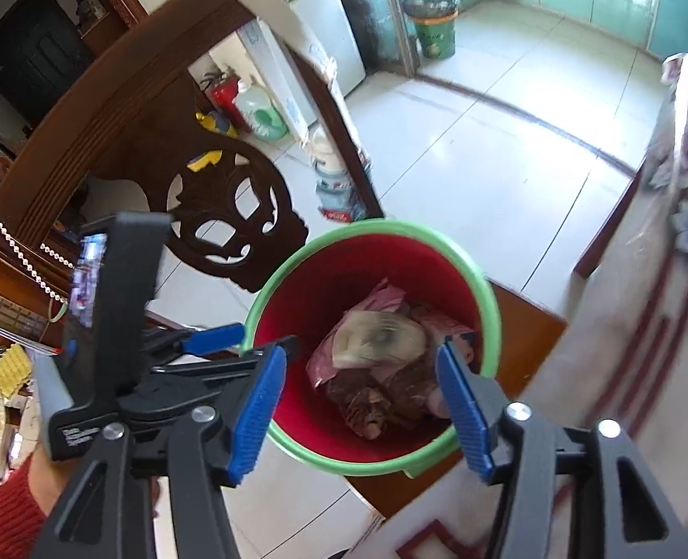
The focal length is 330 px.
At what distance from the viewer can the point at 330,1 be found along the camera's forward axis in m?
1.044

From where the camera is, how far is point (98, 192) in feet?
6.532

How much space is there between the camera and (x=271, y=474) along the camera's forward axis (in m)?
0.896

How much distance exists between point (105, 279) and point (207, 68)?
70.66 inches

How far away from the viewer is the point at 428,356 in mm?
357

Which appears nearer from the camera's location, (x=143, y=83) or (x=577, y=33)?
(x=143, y=83)

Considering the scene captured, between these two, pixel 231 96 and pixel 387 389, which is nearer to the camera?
pixel 387 389

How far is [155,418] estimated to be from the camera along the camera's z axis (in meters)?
0.109

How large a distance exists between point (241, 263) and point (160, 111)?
0.227 meters

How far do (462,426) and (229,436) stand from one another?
6.8cm

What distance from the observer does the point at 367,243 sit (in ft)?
1.135

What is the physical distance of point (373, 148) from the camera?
1274 millimetres

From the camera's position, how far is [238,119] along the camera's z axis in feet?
4.911

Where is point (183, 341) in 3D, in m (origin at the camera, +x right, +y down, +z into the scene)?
(-0.117, 0.045, 0.213)

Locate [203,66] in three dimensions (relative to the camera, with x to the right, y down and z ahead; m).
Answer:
(-0.767, -1.110, 1.335)

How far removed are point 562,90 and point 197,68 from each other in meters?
1.858

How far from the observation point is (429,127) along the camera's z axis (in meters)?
1.238

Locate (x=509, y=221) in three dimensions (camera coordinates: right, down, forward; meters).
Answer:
(0.548, -0.191, 0.974)

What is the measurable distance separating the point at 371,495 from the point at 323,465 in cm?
26.7

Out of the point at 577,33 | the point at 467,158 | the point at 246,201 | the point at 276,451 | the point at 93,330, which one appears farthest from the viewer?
the point at 577,33

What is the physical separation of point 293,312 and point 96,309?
0.282m

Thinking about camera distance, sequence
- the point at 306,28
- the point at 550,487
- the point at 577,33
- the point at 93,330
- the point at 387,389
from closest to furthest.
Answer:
the point at 550,487 < the point at 93,330 < the point at 306,28 < the point at 387,389 < the point at 577,33

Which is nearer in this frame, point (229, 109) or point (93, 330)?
point (93, 330)
